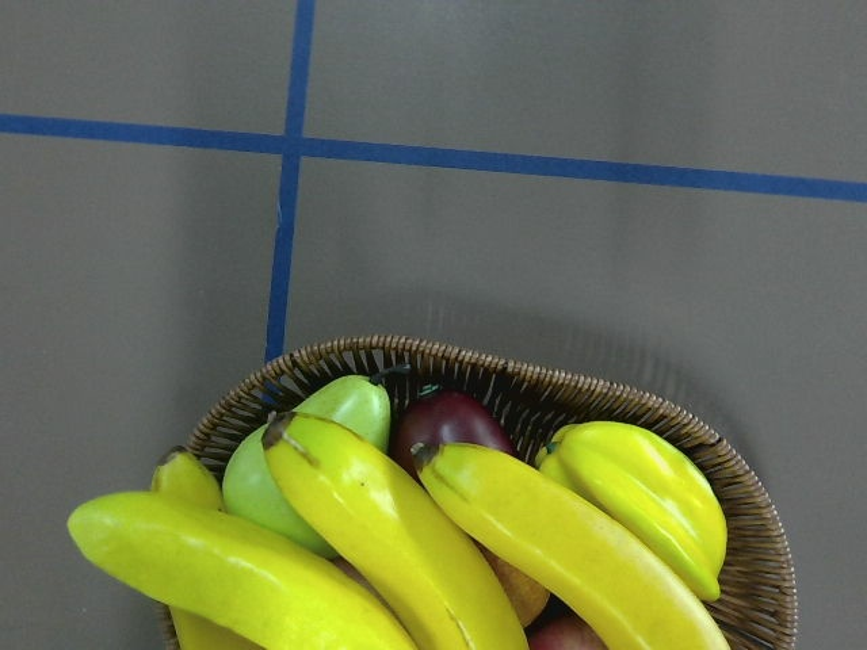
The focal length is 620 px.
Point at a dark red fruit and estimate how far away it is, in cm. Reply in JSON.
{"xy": [443, 416], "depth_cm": 28.9}
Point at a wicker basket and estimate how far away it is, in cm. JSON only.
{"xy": [531, 398], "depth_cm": 31.4}
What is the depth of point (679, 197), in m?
0.333
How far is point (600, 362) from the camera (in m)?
0.338
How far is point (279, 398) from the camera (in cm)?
31.9
